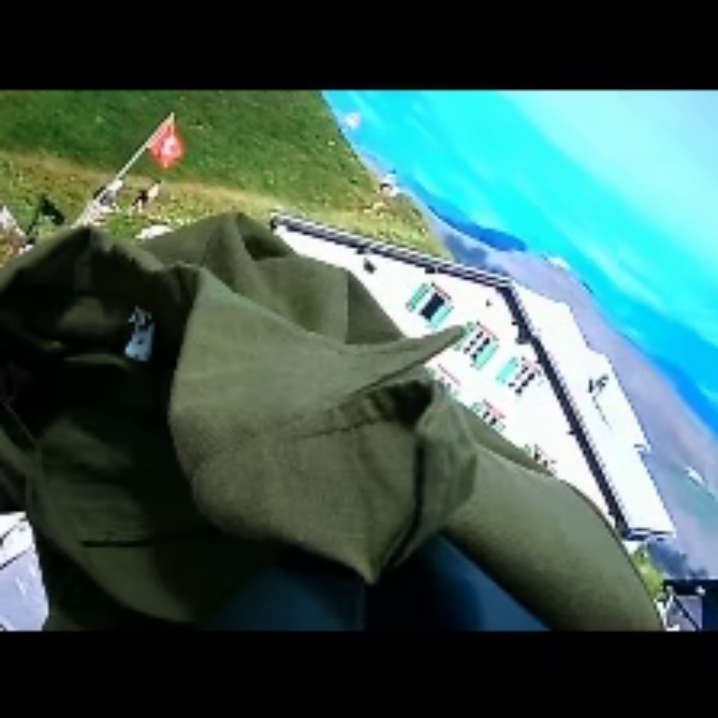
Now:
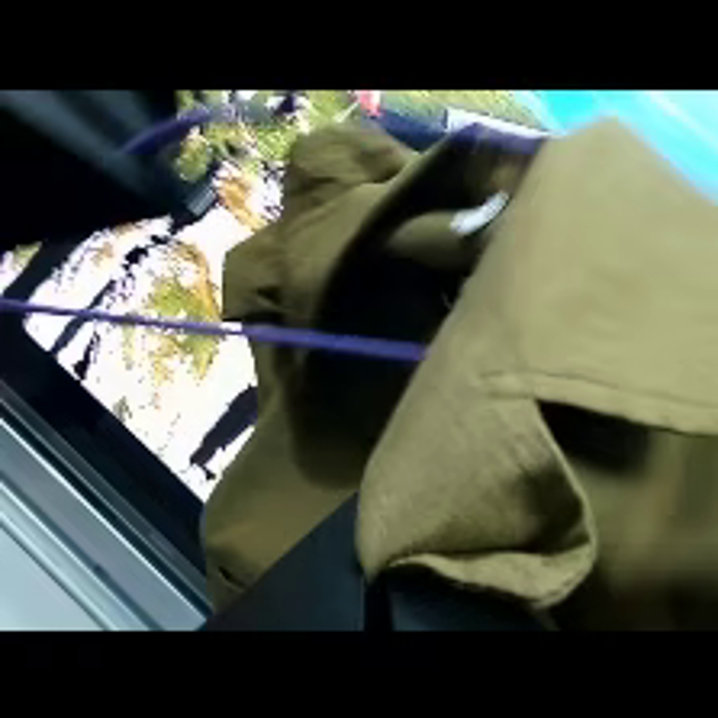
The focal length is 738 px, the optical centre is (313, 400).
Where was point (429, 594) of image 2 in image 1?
on the gripper
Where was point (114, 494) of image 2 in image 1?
out of view
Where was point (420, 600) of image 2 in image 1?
on the gripper
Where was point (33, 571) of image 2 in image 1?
out of view
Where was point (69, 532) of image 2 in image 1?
out of view
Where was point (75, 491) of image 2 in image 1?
out of view
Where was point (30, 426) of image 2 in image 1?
out of view
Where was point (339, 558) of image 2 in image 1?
on the gripper
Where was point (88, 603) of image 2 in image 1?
out of view
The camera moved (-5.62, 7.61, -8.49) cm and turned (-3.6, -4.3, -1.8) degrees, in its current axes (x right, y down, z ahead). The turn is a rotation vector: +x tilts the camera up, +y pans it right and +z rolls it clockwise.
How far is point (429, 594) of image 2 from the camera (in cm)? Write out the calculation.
In image 1: it moves with the camera, so can't triangulate
Estimated depth ≈ 11.4 cm
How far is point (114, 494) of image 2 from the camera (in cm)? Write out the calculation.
In image 1: out of view, so can't triangulate
Estimated depth ≈ 55.2 cm
